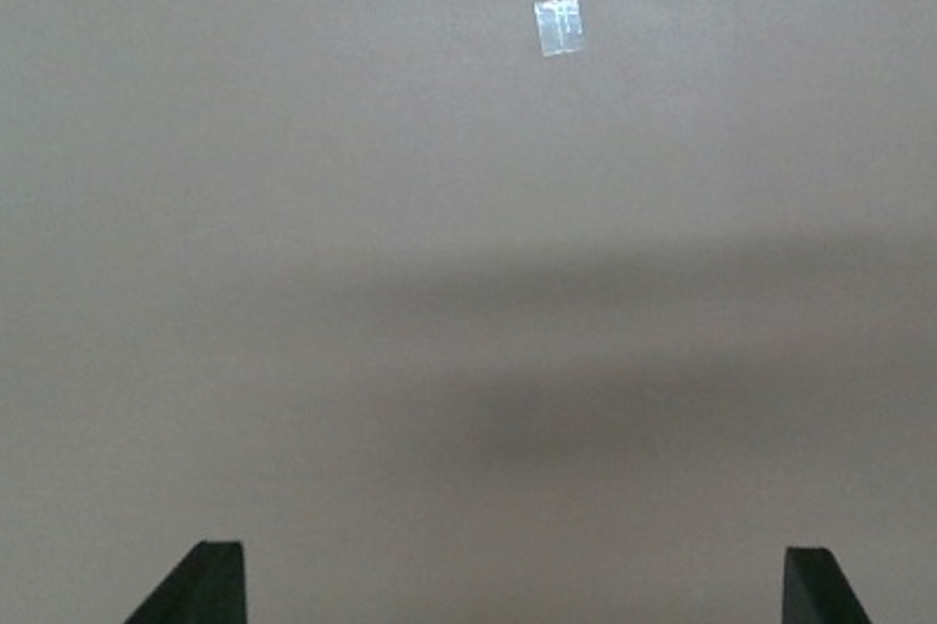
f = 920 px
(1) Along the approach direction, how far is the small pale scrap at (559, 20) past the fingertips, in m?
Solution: ~0.366 m
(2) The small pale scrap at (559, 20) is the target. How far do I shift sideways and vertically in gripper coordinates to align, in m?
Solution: right 0.001 m; up 0.144 m
